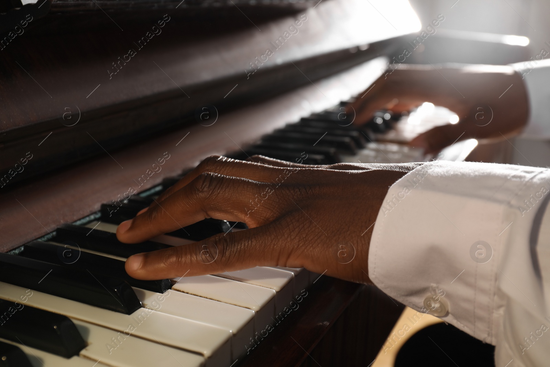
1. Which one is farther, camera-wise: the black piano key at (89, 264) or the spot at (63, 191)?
I think the spot at (63, 191).
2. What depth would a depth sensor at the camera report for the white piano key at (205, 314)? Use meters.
Looks like 0.258 m.
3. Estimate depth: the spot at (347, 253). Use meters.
I'd estimate 0.287 m.
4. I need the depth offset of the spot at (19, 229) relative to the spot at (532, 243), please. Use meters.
The spot at (19, 229) is farther by 0.044 m.
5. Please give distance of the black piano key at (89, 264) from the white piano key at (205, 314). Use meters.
Somewhere around 0.061 m.
